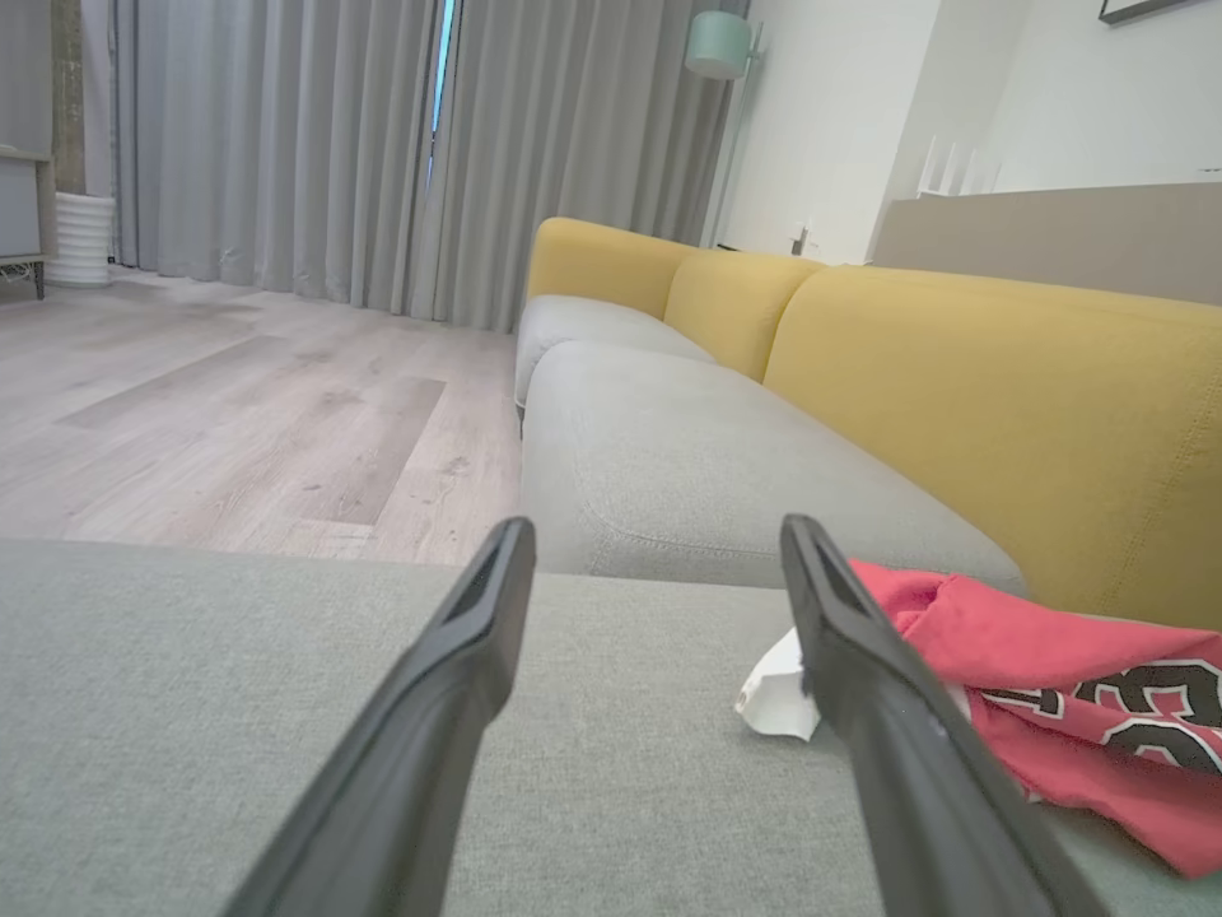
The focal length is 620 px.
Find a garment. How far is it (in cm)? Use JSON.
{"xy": [1198, 736], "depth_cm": 26.3}
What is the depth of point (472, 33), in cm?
299.0
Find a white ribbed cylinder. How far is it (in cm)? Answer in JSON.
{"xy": [78, 269], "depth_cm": 236.6}
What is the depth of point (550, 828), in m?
0.22
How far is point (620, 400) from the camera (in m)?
0.98
